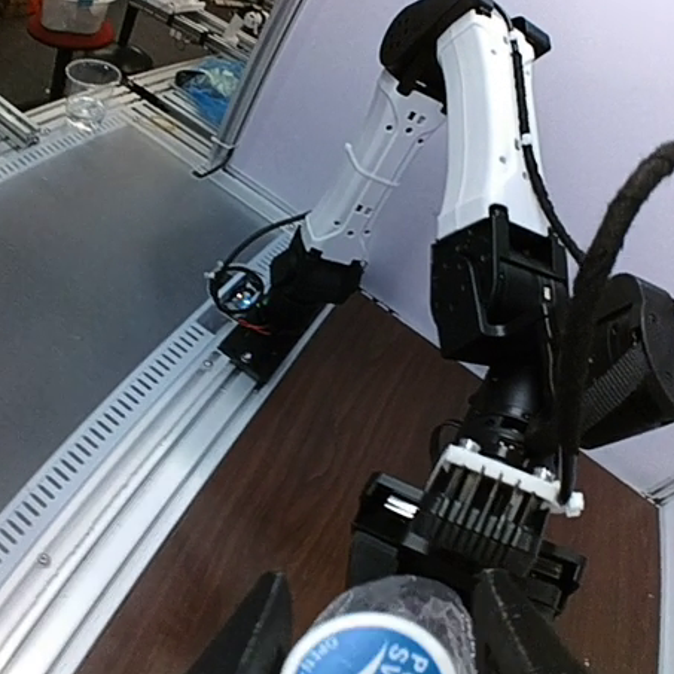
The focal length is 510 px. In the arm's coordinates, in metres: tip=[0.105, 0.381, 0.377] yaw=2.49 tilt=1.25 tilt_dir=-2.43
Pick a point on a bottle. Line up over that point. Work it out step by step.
Bottle: pixel (396, 631)
Going straight down, the gripper lands at: (150, 671)
Gap right in the image ≈ -0.002 m
Gap up in the image ≈ -0.009 m (as if seen from straight overhead; perspective puts the point's pixel above the landing spot)
Image right, in the arm's axes = (cos(yaw), sin(yaw)) = (cos(2.49), sin(2.49)) = (-0.795, 0.606)
Image up, in the arm's axes = (-sin(yaw), cos(yaw)) = (-0.606, -0.795)
Move = gap right × image right + gap up × image up = -0.002 × (-0.795, 0.606) + (-0.009) × (-0.606, -0.795) = (0.007, 0.006) m
Goal = tip + move = (0.105, 0.381) + (0.007, 0.006) = (0.112, 0.387) m
Distance to move = √(0.007² + 0.006²) = 0.009 m
Lined up to begin with (within 0.02 m)? 0.009 < 0.02, so yes
